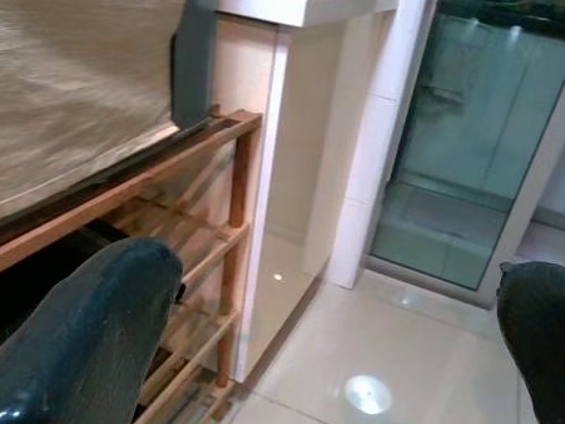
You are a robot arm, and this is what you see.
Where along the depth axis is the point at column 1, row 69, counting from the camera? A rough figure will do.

About 0.34 metres.

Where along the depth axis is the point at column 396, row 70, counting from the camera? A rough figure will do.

About 1.10 metres.

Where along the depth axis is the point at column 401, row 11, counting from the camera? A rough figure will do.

About 1.06 metres.

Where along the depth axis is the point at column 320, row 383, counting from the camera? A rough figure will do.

About 1.05 metres.

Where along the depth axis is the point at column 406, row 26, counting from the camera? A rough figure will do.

About 1.07 metres.

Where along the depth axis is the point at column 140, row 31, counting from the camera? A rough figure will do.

About 0.45 metres.

